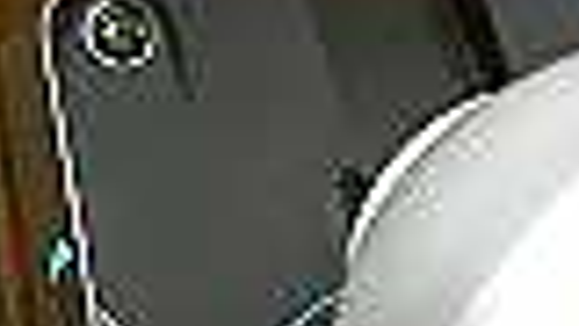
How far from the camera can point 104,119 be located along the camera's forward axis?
0.471 meters

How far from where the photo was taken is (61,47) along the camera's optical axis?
46.5cm

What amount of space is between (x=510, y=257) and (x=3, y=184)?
629 mm

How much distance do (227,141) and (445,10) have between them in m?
0.295

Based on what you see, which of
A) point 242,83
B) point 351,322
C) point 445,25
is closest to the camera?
point 351,322

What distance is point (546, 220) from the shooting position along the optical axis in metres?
0.157

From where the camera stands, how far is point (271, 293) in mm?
482

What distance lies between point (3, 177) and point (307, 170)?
1.154 feet

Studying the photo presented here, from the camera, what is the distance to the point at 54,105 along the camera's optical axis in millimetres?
458

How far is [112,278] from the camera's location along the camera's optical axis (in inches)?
17.23

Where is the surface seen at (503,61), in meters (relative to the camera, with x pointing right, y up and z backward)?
(0.202, 0.097, -0.643)

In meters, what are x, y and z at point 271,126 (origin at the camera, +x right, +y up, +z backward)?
(-0.015, 0.029, -0.531)

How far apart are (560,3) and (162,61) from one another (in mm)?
423

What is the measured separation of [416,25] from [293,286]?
1.009 feet

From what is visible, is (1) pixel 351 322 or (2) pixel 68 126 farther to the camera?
(2) pixel 68 126

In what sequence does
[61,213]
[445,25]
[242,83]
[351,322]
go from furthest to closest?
[445,25] > [242,83] > [61,213] > [351,322]

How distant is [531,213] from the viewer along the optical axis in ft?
0.531

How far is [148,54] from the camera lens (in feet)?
1.606

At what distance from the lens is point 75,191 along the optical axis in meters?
0.444

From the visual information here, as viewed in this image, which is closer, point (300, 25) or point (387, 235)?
point (387, 235)

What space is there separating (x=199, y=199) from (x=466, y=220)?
33.2cm

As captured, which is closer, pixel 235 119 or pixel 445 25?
pixel 235 119

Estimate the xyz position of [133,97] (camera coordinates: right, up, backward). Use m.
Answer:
(-0.117, 0.049, -0.483)
